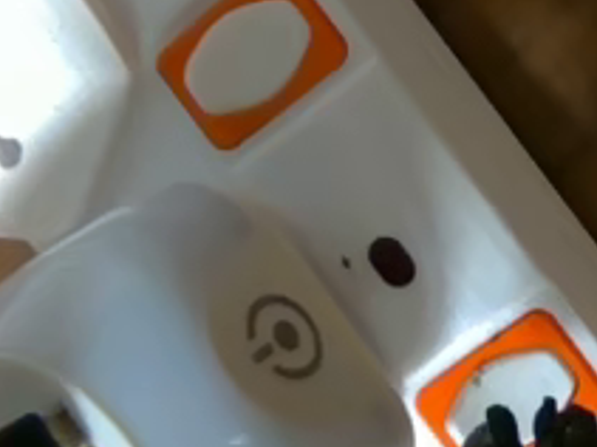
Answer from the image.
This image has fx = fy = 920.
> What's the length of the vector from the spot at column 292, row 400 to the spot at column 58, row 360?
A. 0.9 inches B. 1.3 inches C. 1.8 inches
A.
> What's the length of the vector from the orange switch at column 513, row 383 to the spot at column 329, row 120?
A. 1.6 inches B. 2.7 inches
A.
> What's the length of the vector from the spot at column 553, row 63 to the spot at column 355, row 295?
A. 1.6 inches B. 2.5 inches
A.
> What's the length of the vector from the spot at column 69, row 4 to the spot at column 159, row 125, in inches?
0.7 inches
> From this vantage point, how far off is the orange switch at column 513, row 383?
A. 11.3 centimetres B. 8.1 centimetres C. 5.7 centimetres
A.
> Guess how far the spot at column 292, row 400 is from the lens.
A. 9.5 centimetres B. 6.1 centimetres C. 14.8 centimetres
A.
